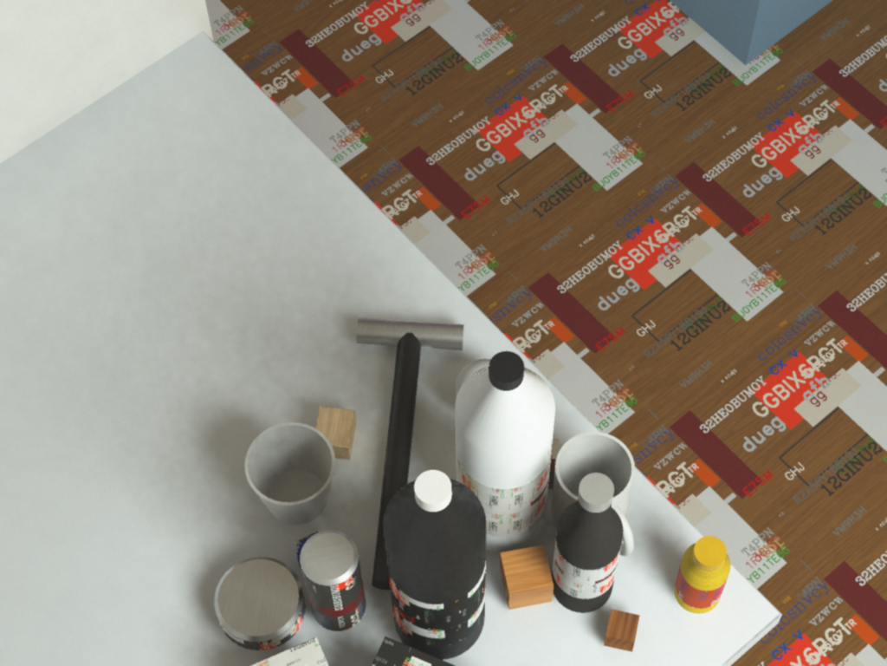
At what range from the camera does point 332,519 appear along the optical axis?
175.3cm

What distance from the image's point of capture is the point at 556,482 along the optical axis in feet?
5.474

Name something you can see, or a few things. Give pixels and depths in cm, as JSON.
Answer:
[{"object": "bottle", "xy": [506, 447], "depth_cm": 152.6}]

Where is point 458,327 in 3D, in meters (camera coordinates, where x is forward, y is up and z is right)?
(1.825, 0.006, 0.016)

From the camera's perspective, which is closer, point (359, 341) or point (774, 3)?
point (359, 341)

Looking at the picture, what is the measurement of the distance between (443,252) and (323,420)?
102.3cm

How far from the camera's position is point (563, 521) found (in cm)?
158.5

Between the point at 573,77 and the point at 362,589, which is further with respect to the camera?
the point at 573,77

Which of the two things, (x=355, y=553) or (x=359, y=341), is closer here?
(x=355, y=553)

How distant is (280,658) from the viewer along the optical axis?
1603 millimetres

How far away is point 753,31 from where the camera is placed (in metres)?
2.845

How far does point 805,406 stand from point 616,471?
0.976 meters

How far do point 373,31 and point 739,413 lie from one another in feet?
2.979

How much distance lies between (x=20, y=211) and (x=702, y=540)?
2.730 ft

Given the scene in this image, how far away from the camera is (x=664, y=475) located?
2.578m

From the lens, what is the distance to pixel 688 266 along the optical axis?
274.6 cm

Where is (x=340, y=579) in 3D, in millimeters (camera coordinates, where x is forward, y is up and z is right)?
(1583, -221, -92)

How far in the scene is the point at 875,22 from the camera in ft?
9.734
